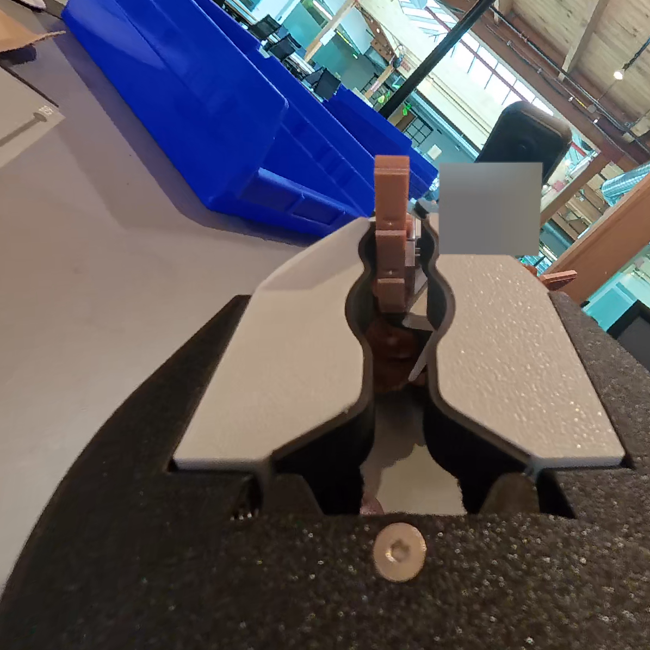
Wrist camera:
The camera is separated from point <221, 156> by 326mm.
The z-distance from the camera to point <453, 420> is 70mm.
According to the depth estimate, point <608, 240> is 1554mm from the camera.
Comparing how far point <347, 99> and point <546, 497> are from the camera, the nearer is point <546, 497>.
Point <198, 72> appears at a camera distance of 330mm.
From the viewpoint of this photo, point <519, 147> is 226mm away.
